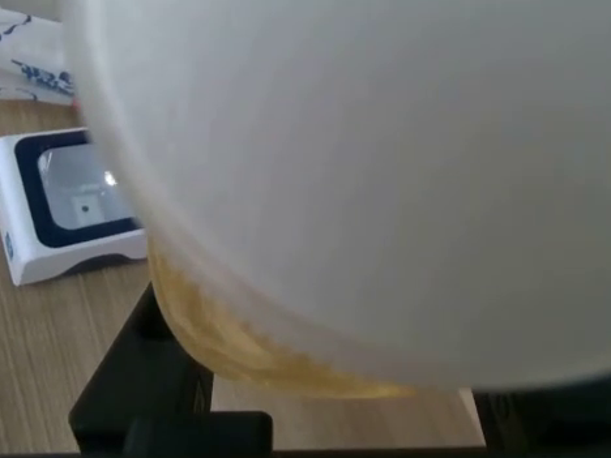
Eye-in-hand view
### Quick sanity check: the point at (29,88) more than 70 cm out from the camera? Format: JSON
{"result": false}

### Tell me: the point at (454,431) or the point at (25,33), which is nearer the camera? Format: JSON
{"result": "point at (25,33)"}

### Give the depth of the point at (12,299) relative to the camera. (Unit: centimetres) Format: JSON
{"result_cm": 29.0}

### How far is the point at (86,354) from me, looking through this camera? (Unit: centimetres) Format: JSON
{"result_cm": 30.2}

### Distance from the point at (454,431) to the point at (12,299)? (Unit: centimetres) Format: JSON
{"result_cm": 44.2}

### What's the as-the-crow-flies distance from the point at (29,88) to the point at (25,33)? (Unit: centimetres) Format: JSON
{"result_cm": 4.3}

